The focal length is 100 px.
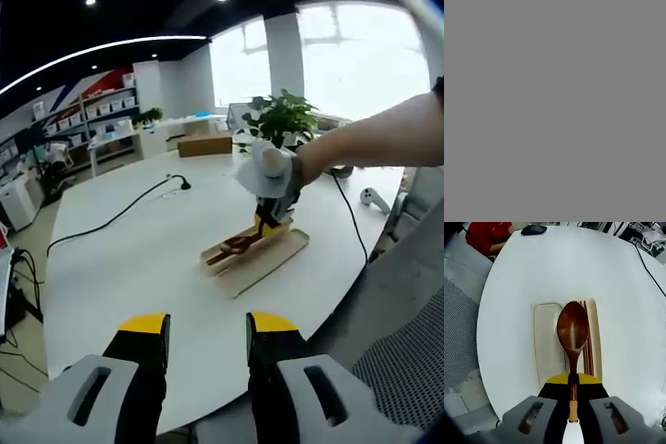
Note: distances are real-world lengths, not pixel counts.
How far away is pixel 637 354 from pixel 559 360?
0.187m

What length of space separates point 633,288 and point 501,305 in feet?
1.112

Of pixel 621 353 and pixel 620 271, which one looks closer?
pixel 621 353

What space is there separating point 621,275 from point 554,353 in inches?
10.56

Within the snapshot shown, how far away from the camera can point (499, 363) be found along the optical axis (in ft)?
0.549

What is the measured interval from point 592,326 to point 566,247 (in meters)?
0.242

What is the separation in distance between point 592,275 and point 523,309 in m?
0.172

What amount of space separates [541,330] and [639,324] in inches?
9.19

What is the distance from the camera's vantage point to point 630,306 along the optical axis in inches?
7.13

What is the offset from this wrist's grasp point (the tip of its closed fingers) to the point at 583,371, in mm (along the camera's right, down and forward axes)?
(18, 18, 36)

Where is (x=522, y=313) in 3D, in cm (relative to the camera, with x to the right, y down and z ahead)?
(-6.2, -3.6, 17.8)

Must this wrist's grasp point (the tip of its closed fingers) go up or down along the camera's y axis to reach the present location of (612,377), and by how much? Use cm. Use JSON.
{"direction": "down", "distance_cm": 4.5}

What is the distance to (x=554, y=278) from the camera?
0.187 meters

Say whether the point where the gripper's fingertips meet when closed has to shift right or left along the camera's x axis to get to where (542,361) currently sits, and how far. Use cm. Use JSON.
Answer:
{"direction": "left", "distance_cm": 5.5}

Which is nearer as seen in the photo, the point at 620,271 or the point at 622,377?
the point at 622,377

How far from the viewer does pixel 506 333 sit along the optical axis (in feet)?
0.570

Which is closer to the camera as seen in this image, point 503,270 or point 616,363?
point 616,363

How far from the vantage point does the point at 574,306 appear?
118mm

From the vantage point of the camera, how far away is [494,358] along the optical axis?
16.8cm

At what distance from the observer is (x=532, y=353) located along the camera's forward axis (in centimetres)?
17.0

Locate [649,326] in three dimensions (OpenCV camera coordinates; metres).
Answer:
(0.261, -0.016, 0.176)

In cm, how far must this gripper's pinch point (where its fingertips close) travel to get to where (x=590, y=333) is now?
6.9

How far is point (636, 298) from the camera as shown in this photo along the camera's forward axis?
0.185 metres

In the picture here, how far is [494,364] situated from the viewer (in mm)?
167

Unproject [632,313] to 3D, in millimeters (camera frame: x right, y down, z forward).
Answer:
(185, -48, 179)
